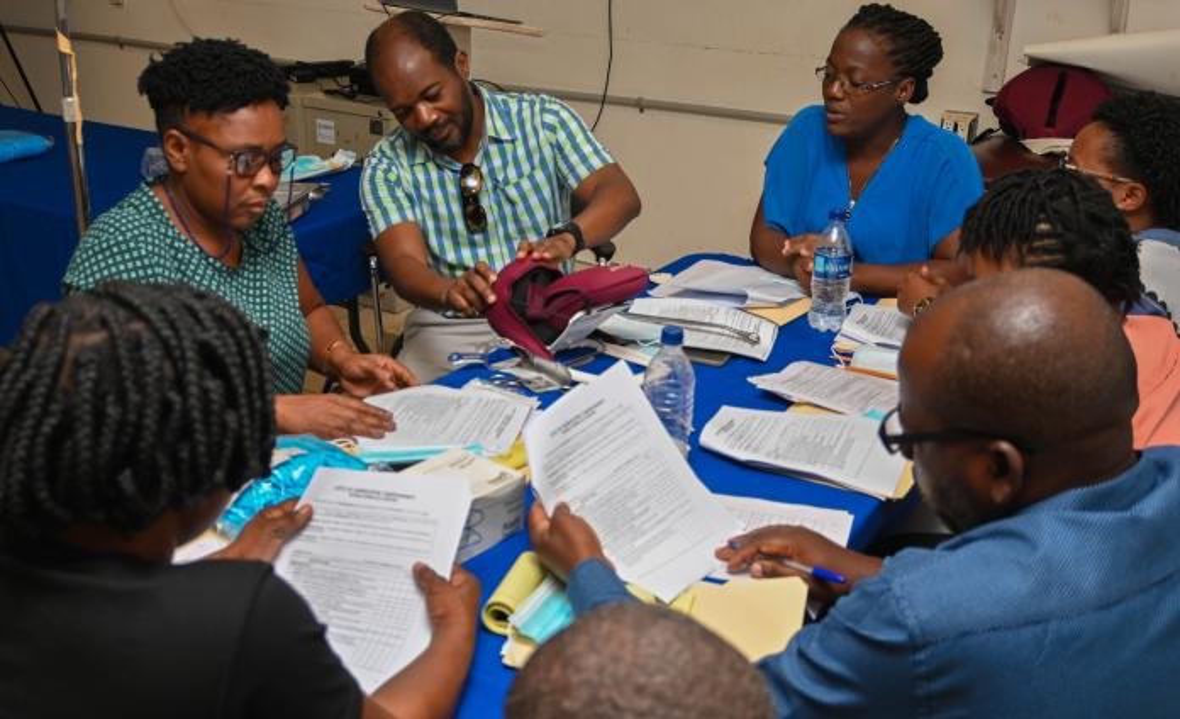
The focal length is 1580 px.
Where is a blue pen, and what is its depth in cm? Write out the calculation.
Position in the image: (802, 567)
Opposite edges: (729, 543), (846, 582)
Size in the image = √((846 − 729)² + (582 − 543)²) = 123 px
Physical size ≈ 13.9 cm
Distance from the camera = focal length × physical size / size in the image = 1580 × 13.9 / 123 = 178.6 cm
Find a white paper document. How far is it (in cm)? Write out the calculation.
Position in the image: (628, 484)
Opposite edges: (560, 399), (701, 577)
Size in the image = √((701 − 560)² + (577 − 399)²) = 227 px
Physical size ≈ 27.0 cm
Distance from the camera = focal length × physical size / size in the image = 1580 × 27.0 / 227 = 187.9 cm
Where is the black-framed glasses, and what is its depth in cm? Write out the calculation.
Position in the image: (909, 440)
Opposite edges: (877, 433), (1031, 448)
Size in the image = √((1031 − 877)² + (448 − 433)²) = 155 px
Physical size ≈ 16.0 cm
Distance from the camera = focal length × physical size / size in the image = 1580 × 16.0 / 155 = 163.1 cm
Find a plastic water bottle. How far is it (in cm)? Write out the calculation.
Position in the image: (672, 385)
Opposite edges: (667, 328), (682, 453)
Size in the image = √((682 − 667)² + (453 − 328)²) = 126 px
Physical size ≈ 17.3 cm
Distance from the camera = focal length × physical size / size in the image = 1580 × 17.3 / 126 = 216.9 cm
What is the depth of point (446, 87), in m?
2.70
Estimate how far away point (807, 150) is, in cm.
296.7
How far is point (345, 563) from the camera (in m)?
1.72
